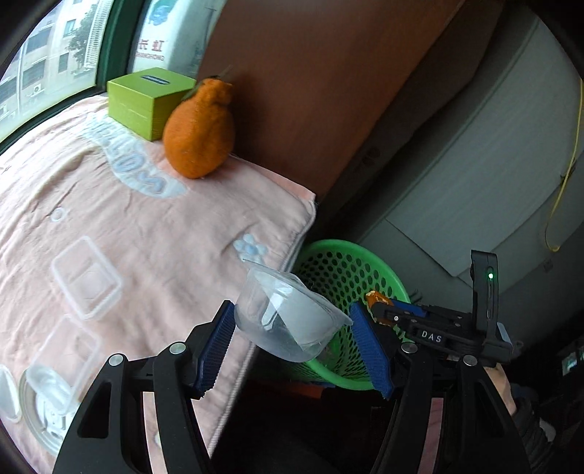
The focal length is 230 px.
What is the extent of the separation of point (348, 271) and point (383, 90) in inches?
13.95

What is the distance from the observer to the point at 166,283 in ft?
0.671

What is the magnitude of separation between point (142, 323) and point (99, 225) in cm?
13.9

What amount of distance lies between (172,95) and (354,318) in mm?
414

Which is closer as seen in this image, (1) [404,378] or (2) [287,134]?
(1) [404,378]

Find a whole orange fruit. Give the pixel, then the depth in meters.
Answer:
(199,131), 0.241 meters

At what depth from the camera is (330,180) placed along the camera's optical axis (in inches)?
13.74

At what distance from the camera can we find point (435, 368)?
2.57 inches

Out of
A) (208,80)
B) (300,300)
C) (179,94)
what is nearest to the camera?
(300,300)

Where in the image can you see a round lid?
[44,419]

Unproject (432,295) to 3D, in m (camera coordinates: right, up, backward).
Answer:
(0.564, -0.189, -0.758)

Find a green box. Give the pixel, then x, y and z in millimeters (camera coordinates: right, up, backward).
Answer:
(146,100), at (-240, 245, -253)

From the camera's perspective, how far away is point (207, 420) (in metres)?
0.144

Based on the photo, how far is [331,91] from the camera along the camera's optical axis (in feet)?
0.823

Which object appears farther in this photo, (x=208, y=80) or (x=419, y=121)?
(x=419, y=121)

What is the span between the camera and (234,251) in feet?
0.860

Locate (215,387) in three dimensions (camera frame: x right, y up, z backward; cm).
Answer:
(-6.8, -12.5, -16.5)

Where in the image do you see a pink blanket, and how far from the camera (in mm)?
[153,233], 229 mm

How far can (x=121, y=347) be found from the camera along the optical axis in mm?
147

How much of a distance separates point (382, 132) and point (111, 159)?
2.067ft

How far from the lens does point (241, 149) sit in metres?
0.358

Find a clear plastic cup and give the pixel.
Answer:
(288, 314)
